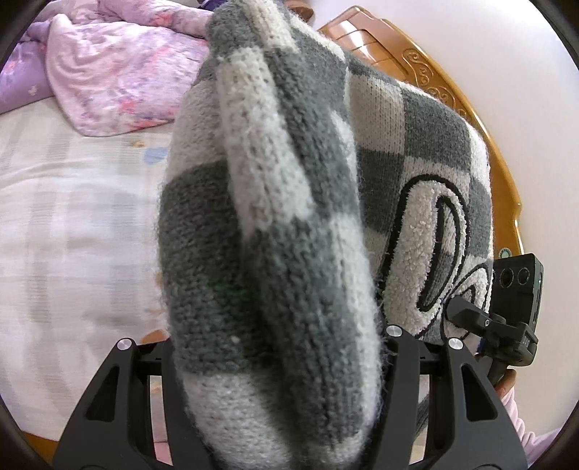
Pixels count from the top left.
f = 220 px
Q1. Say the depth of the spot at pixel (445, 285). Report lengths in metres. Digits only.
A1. 0.122

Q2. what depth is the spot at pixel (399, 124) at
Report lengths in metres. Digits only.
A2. 0.105

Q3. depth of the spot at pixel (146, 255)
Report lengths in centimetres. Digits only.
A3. 39.5

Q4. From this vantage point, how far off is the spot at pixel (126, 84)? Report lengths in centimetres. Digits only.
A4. 36.5

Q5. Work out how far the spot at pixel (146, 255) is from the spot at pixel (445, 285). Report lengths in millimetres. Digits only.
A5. 490

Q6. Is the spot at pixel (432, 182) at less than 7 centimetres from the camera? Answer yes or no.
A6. no

